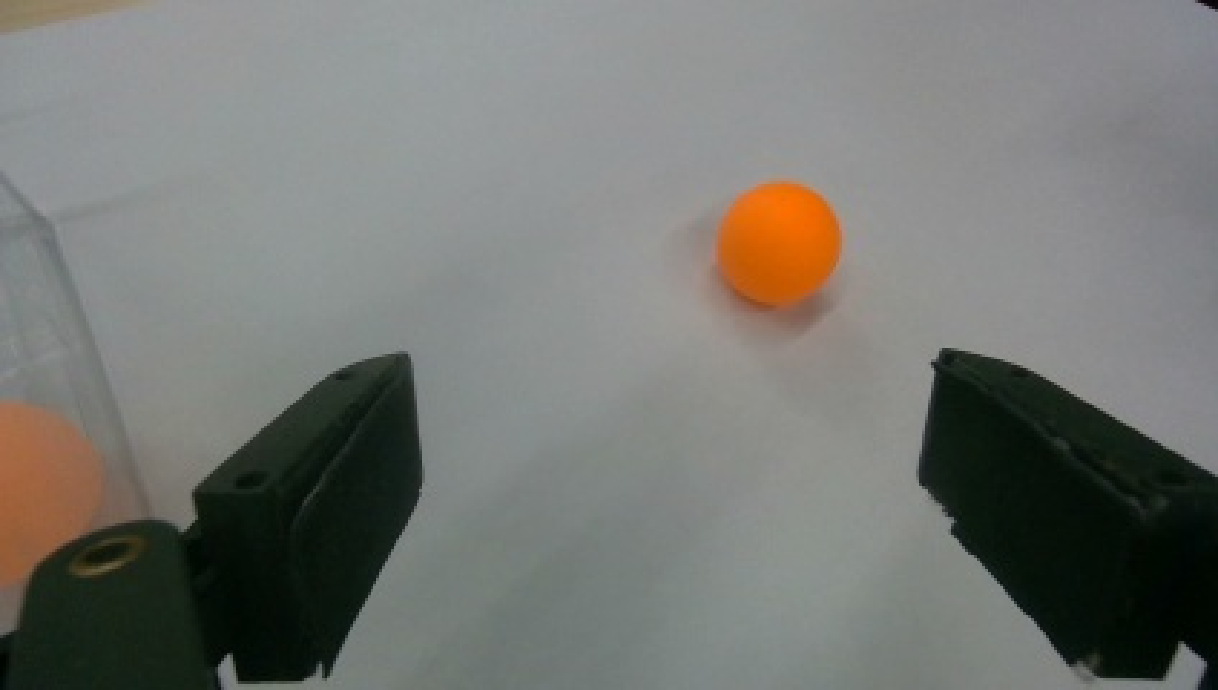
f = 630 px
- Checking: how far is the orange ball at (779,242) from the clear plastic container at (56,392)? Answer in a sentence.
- The Euclidean distance from the orange ball at (779,242) to the clear plastic container at (56,392) measures 213 millimetres.
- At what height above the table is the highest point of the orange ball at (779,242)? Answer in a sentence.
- The top of the orange ball at (779,242) is 37 millimetres above the table.
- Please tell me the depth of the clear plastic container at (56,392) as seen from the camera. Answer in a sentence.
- In camera coordinates, the clear plastic container at (56,392) has a depth of 173 millimetres.
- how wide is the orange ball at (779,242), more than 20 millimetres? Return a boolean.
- True
